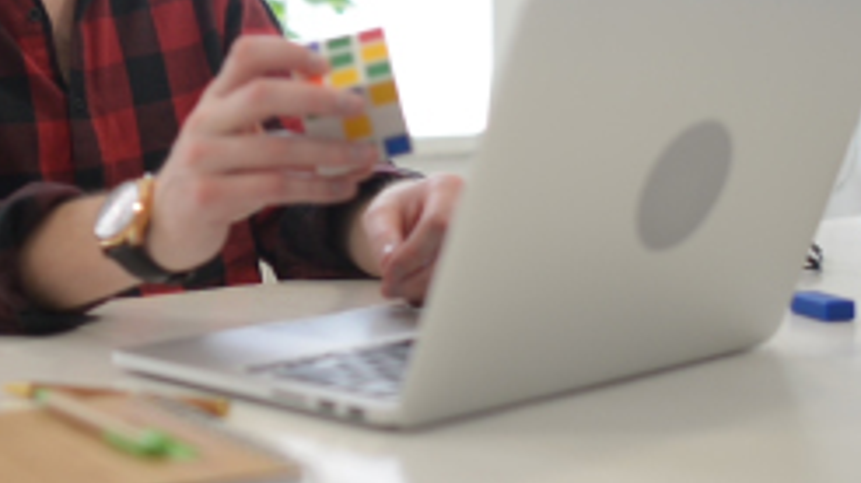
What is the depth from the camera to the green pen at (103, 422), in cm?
65.3
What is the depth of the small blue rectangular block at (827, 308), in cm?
107.7
